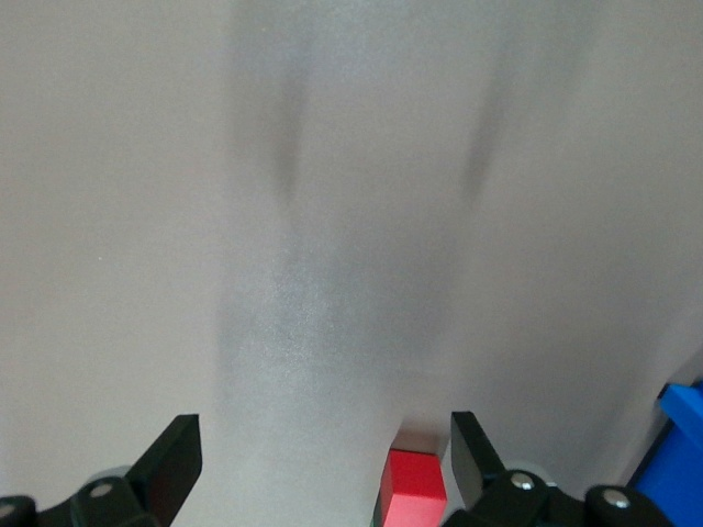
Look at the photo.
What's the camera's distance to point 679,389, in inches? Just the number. 10
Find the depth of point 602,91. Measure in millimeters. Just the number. 201
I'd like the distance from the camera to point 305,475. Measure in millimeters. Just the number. 309
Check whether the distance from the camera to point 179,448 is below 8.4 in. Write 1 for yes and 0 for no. 1
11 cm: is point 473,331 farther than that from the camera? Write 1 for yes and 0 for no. 1
